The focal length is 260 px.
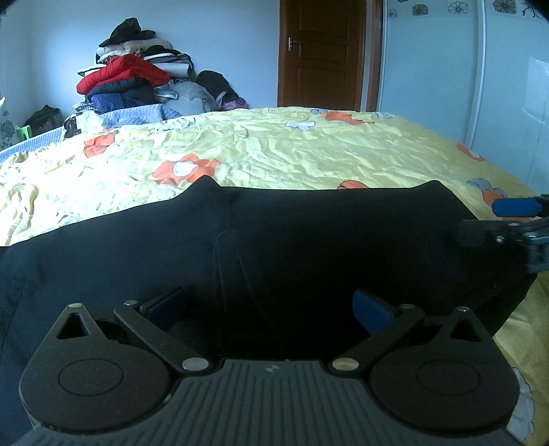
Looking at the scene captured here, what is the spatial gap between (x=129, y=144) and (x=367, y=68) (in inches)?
97.70

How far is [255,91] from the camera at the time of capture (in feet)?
7.111

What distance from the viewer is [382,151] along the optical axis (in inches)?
15.02

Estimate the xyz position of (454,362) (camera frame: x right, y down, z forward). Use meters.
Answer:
(0.051, 0.037, 0.051)

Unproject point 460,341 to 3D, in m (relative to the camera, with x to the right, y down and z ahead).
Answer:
(0.060, 0.035, 0.058)

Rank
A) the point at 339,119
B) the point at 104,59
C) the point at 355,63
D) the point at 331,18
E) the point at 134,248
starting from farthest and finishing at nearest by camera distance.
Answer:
the point at 355,63, the point at 331,18, the point at 104,59, the point at 339,119, the point at 134,248

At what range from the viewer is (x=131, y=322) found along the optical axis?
0.077 metres

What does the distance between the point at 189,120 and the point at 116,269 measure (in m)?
0.500

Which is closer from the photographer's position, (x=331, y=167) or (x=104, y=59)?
(x=331, y=167)

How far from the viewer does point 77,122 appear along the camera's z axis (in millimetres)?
630

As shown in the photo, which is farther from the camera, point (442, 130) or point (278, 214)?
point (442, 130)

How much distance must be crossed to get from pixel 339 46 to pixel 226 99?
1.285 meters

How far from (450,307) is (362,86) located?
2.703 m

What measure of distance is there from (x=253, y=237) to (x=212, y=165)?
17.3cm

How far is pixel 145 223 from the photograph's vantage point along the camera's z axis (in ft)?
0.608

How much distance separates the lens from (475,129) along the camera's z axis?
2.211ft

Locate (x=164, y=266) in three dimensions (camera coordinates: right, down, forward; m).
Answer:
(-0.072, 0.024, 0.159)

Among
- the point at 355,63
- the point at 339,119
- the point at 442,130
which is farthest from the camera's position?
the point at 355,63

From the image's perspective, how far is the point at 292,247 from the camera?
17.5cm

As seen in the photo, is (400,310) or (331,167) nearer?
(400,310)

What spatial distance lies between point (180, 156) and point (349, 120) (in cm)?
39.8

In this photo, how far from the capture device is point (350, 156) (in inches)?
13.83

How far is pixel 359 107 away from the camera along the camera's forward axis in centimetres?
232.8
